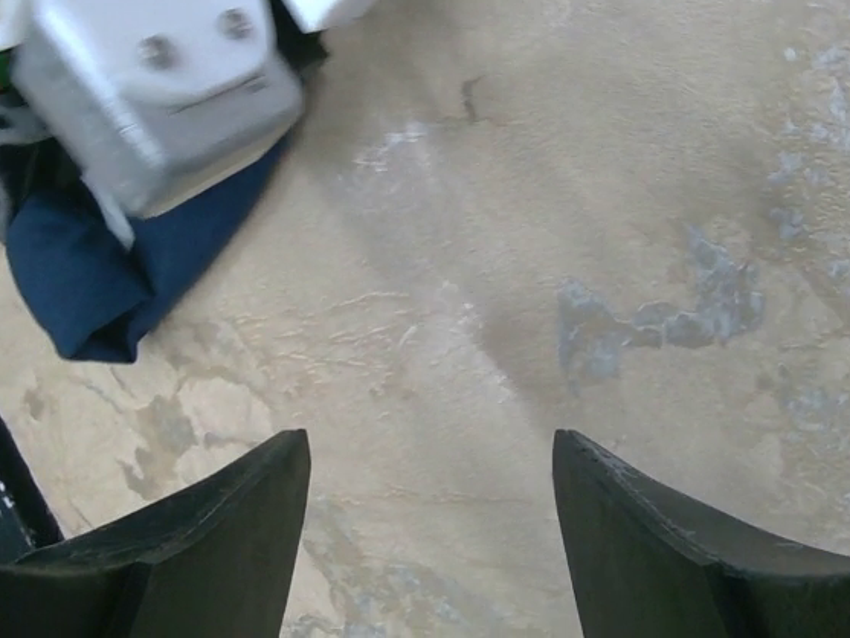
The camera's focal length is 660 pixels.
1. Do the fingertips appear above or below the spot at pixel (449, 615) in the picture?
above
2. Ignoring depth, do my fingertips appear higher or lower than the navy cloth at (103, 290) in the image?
lower
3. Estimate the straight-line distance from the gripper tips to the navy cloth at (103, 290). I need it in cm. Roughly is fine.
14 cm
